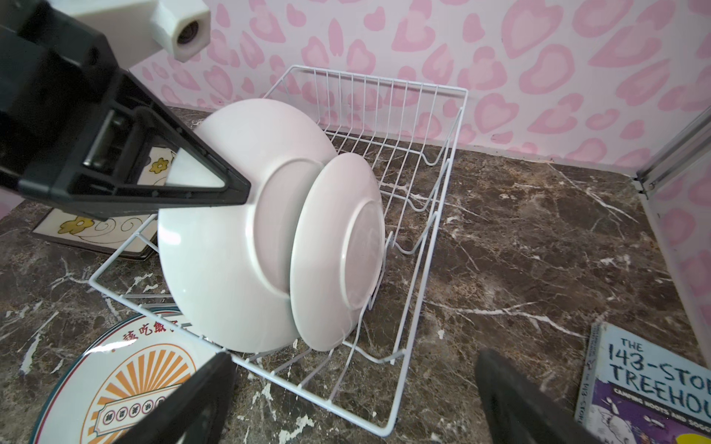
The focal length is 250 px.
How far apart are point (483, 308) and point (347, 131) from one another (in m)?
0.42

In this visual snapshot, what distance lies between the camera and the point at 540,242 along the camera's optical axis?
14.99 inches

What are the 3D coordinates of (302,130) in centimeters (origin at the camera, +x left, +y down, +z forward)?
(4.3, -7.3, 21.0)

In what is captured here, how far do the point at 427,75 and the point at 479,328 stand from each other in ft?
1.32

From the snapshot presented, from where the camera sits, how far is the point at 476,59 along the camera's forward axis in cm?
41.3

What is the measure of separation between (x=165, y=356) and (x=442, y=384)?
34.2 centimetres

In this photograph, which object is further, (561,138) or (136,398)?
(561,138)

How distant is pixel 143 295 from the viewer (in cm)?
36.9

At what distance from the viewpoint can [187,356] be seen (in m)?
0.31

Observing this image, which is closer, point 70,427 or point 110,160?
point 110,160

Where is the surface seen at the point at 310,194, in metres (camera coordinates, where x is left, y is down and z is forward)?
(0.031, -0.019, 0.181)

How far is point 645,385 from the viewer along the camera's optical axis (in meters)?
0.26

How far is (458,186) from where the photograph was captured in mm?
448

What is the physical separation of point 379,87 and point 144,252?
0.48 meters

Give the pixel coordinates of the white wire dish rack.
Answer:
[425,238]

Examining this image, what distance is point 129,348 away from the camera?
31.6 cm

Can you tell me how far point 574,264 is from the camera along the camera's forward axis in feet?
1.18

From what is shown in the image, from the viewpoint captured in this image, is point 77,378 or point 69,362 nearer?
point 77,378
